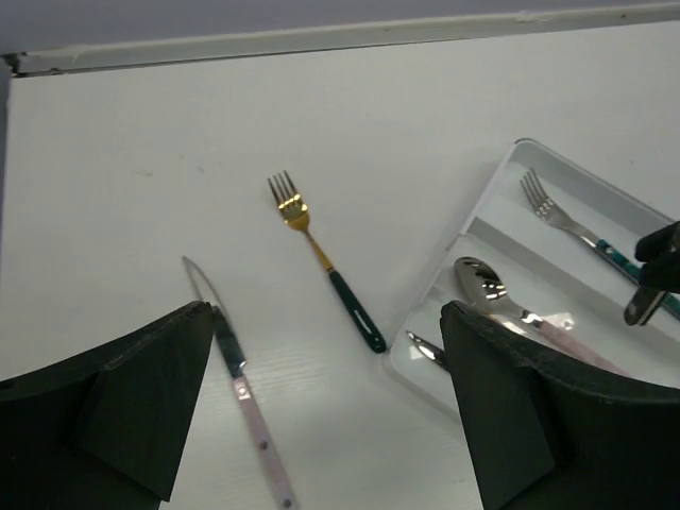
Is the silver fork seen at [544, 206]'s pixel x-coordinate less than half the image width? no
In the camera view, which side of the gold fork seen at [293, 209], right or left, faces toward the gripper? right
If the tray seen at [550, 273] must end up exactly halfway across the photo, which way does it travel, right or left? left
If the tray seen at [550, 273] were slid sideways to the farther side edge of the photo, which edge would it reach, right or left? left
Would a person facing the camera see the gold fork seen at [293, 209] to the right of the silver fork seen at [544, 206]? yes
